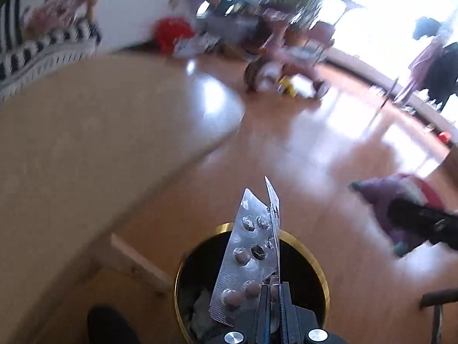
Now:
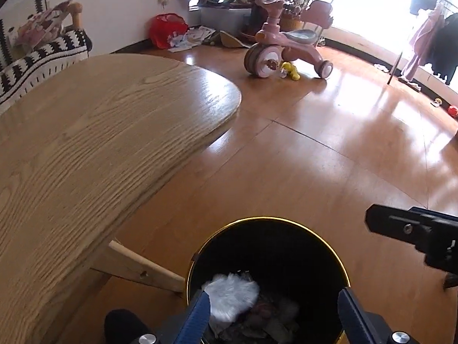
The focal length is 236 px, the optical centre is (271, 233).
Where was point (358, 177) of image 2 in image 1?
[343, 197]
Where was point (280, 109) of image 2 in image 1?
[273, 125]
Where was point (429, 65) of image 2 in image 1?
[426, 91]
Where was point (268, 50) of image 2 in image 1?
[269, 65]
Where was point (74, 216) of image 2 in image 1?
[84, 204]
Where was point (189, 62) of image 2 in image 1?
[190, 69]
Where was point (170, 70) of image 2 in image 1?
[176, 77]
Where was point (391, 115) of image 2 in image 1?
[381, 138]
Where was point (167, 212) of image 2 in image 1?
[157, 215]
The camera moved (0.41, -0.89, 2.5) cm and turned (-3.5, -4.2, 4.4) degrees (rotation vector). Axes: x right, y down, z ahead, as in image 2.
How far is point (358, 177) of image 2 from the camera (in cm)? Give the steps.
In image 1: (343, 197)
Lens distortion: too large to triangulate
Depth ≈ 88.0 cm
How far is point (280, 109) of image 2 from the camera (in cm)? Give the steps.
In image 1: (273, 125)
Lens distortion: too large to triangulate
Depth ≈ 103.8 cm
